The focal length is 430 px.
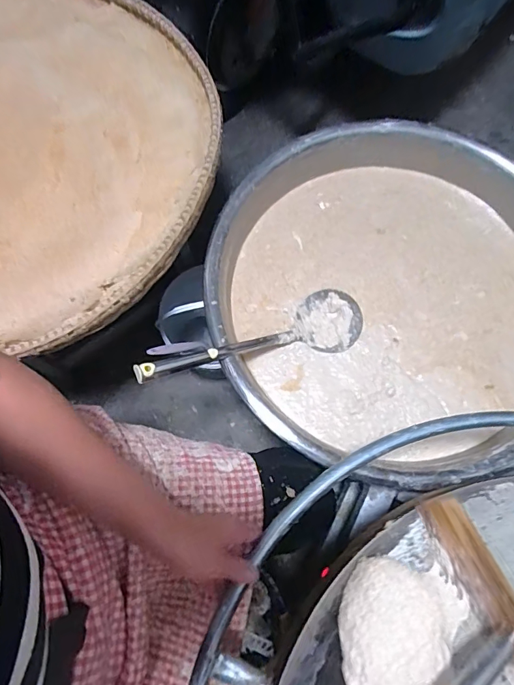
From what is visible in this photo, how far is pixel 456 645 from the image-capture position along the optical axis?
0.388 metres

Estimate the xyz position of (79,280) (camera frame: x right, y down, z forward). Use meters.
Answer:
(-0.266, -0.092, 0.650)

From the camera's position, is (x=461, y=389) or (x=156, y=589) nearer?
(x=156, y=589)

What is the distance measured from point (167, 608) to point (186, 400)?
0.562m

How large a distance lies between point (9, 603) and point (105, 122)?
0.718m

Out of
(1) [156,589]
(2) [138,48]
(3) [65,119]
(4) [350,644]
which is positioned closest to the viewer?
(4) [350,644]

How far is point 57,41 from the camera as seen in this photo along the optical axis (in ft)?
2.713

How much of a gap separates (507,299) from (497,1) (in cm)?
63.0

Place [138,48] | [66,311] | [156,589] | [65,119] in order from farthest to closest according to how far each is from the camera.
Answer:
[138,48]
[65,119]
[66,311]
[156,589]

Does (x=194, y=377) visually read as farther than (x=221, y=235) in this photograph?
Yes

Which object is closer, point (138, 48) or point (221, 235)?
point (221, 235)

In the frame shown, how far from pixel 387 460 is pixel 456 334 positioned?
24.0 cm

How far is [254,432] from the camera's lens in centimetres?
98.3

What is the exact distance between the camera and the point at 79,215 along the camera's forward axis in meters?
0.696

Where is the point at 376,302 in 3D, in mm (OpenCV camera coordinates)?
(202, -68, 731)

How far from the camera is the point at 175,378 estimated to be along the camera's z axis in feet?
3.326

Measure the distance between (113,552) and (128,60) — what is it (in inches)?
32.61

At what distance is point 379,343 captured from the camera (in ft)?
2.339

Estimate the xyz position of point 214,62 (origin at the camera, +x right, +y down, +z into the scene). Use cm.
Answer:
(-9.8, -64.3, 99.6)

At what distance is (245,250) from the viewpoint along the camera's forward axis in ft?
2.494

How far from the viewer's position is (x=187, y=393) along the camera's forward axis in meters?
1.033

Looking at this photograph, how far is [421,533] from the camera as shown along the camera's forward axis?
41.9 centimetres

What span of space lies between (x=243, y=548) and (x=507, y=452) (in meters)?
0.400
